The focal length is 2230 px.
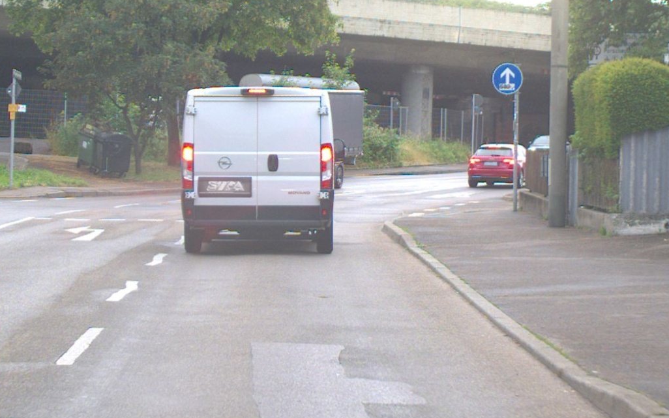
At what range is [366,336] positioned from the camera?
58.3 ft

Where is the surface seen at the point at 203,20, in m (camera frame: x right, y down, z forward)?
(-4.17, -5.95, 70.84)

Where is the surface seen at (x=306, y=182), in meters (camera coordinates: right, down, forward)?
(-0.36, -0.34, 28.95)

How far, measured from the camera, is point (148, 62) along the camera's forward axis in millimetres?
70697

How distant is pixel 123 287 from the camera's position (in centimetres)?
2254

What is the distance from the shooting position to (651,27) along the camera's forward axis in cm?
6433

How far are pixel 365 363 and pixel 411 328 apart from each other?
10.1ft

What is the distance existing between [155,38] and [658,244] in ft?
137

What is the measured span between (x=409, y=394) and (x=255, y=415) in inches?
61.6

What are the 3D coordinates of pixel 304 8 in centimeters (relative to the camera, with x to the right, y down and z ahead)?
(-103, -689, 7723)

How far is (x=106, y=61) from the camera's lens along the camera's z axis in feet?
232

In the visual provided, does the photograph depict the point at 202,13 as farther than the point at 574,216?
Yes

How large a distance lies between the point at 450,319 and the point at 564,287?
3984 millimetres

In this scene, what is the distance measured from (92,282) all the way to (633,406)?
11984 millimetres

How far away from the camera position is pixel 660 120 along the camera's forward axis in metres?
32.0

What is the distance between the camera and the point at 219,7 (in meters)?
71.2

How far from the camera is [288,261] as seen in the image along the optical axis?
90.1ft

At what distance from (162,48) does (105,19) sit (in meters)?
2.34

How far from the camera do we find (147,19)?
231ft
